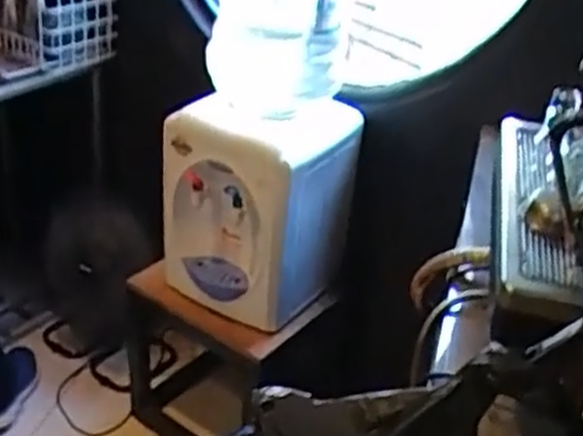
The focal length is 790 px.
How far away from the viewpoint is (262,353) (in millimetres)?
1689

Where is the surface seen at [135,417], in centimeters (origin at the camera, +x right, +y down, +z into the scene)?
(-40.8, 52.2, 202.9)

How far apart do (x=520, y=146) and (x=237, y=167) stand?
0.586 metres

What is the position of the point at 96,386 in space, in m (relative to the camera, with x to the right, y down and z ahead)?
(-0.522, 0.452, 2.081)

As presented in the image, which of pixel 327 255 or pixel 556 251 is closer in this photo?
pixel 556 251

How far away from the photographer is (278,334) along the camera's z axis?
167.4 cm

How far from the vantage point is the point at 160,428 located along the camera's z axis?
2012 millimetres

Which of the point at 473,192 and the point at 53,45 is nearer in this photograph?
the point at 473,192

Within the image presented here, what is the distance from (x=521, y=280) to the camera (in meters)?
0.781

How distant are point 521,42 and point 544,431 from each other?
0.846m

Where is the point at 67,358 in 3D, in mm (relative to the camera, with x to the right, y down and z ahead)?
(-629, 392, 2179)

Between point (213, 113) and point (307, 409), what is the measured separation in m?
1.049

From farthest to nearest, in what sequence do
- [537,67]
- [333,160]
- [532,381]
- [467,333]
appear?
1. [333,160]
2. [537,67]
3. [467,333]
4. [532,381]

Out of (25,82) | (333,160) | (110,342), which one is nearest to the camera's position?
(333,160)

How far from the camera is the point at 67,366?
2.133 metres

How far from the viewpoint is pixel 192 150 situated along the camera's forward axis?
152.2 centimetres

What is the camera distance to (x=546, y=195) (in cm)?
86.9

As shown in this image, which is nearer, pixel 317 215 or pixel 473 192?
pixel 473 192

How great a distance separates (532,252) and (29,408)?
5.099ft

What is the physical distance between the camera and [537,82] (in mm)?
1530

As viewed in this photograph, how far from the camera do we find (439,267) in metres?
1.145

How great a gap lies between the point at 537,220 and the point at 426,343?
23.7 centimetres

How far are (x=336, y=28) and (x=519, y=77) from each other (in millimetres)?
363
